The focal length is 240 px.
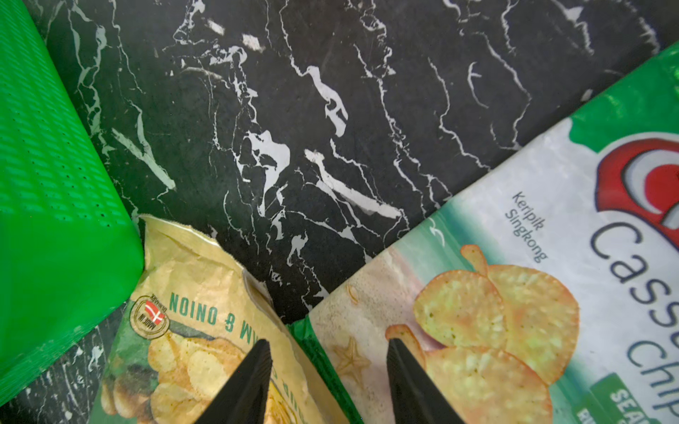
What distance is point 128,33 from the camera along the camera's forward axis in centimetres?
20.5

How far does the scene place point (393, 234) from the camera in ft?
0.48

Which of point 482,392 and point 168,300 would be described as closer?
point 482,392

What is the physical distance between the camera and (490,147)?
0.14 meters

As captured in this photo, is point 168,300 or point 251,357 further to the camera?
point 168,300

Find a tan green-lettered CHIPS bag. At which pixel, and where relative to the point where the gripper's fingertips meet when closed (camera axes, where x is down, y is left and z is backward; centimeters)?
(191, 330), offset (1.9, 9.0, -5.8)

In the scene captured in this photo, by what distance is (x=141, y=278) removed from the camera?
0.556 feet

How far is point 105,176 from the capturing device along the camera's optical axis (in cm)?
18.3

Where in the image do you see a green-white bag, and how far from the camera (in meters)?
(515, 275), 0.126 meters

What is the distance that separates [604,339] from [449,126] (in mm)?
126

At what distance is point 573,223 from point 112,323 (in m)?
0.32

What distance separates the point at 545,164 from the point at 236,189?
190 mm

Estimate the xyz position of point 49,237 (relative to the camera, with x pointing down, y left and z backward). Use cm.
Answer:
(1.1, 14.4, -12.1)

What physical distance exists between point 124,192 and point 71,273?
0.09m

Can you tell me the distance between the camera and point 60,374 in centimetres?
20.0

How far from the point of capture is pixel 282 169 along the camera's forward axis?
0.17 m

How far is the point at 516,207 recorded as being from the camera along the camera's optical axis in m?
0.13

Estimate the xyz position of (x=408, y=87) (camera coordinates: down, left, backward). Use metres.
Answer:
(-0.076, -0.050, -0.151)

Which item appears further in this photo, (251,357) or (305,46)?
(305,46)
